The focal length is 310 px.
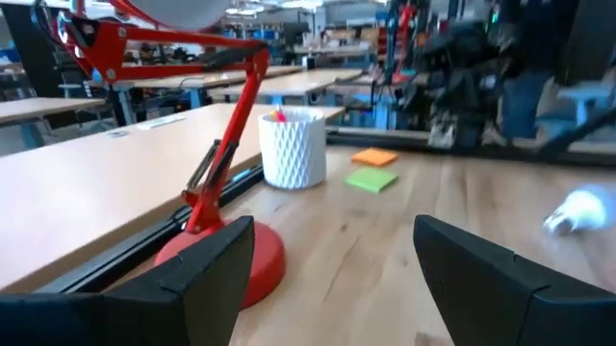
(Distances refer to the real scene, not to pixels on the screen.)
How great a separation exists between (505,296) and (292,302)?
262 mm

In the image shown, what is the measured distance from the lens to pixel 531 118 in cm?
192.8

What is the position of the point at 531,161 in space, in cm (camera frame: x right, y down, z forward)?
(44.3, -2.7, 61.8)

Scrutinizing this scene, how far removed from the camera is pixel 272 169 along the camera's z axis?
552 millimetres

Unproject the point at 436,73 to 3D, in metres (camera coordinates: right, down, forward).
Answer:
(0.218, -0.176, 0.536)

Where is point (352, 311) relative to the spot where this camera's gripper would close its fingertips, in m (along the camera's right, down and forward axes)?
(0.029, 0.107, 0.177)

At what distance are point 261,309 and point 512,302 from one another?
26.6 cm

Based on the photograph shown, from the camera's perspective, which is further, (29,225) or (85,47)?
(29,225)

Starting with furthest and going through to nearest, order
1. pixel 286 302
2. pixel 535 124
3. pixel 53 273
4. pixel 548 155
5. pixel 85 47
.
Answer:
pixel 535 124 → pixel 548 155 → pixel 53 273 → pixel 286 302 → pixel 85 47

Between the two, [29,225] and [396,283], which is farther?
[29,225]

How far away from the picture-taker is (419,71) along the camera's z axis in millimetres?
558

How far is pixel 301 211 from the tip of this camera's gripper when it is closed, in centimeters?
36.9

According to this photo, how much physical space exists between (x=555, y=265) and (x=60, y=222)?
2.251 feet

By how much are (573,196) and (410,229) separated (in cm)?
21.8

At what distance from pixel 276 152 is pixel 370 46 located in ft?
12.243

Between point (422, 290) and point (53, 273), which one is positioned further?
point (53, 273)

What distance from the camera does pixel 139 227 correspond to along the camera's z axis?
507 millimetres

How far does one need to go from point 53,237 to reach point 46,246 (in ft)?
0.077

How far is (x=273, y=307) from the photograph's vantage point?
0.967ft

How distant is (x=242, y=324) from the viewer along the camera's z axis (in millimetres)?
276

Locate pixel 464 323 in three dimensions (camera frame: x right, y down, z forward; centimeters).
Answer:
(3.9, 3.8, 7.9)

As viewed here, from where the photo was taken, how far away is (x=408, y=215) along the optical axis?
1.474ft

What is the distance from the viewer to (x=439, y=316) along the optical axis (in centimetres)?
27.6

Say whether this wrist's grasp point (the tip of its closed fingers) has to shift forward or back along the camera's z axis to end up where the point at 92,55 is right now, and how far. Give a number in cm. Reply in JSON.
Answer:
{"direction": "forward", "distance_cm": 9.4}

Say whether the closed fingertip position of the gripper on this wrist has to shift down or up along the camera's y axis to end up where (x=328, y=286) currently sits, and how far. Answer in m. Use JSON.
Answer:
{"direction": "down", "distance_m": 0.095}

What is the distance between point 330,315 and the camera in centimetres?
28.2

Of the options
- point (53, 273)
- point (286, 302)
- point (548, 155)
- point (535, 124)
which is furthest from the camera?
point (535, 124)
